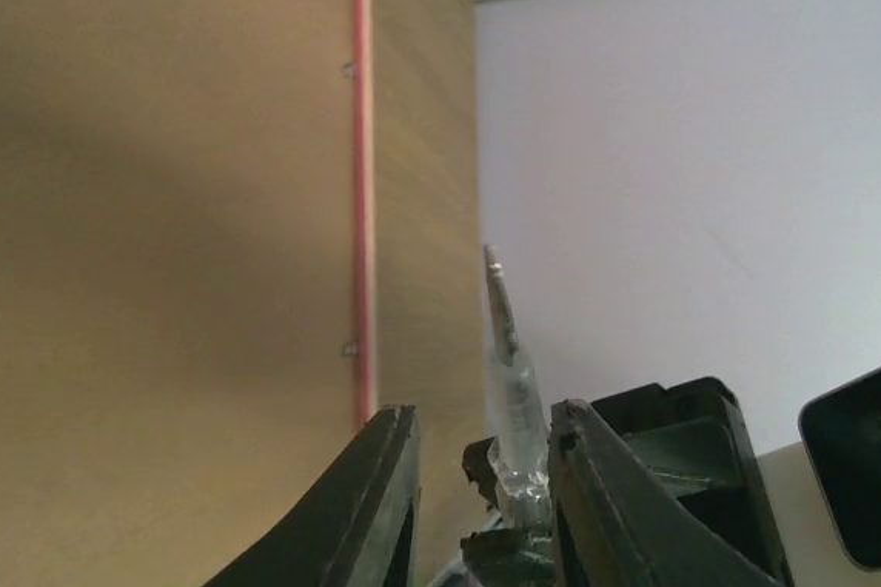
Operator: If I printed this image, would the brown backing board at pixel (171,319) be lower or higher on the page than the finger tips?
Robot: The brown backing board at pixel (171,319) is higher in the image.
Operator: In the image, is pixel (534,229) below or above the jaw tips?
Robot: In the image, pixel (534,229) is above the jaw tips.
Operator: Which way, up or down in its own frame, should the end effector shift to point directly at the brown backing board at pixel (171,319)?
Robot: It's down in the gripper's frame.
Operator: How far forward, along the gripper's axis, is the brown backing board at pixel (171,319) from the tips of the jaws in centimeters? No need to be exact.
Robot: It's 12 cm.
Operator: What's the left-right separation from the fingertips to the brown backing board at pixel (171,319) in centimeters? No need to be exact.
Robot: 12 cm to the left, approximately.
